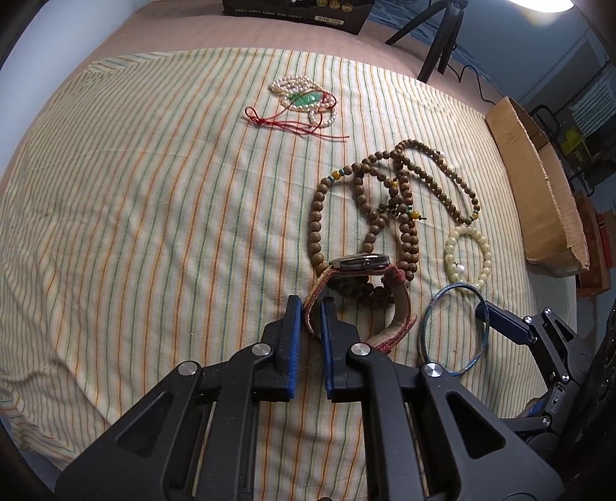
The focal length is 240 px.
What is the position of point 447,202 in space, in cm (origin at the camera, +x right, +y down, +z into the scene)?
(11.6, -3.4, 17.3)

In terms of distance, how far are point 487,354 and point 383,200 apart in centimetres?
16.2

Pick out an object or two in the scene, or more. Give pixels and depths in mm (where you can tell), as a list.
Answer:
- striped cloth [153, 231]: 121 mm
- wristwatch [359, 292]: 134 mm
- bangle [454, 327]

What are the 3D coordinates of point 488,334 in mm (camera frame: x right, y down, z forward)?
(150, 76, 145)

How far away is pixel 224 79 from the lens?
6.69 inches

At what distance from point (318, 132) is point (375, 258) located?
109mm

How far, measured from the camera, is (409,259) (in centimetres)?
14.6

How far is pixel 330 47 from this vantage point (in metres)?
0.233

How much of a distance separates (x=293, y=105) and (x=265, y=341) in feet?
0.579

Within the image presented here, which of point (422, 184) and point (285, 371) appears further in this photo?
point (422, 184)

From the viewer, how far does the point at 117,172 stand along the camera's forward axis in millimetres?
123

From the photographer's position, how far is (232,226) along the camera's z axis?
0.133m

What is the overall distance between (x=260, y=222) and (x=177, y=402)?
0.349 feet

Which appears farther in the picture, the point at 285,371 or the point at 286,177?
the point at 286,177

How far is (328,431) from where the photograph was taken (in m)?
0.108

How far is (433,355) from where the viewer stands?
135 mm

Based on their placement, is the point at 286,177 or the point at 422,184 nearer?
the point at 286,177

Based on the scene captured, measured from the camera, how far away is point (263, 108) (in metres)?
0.166
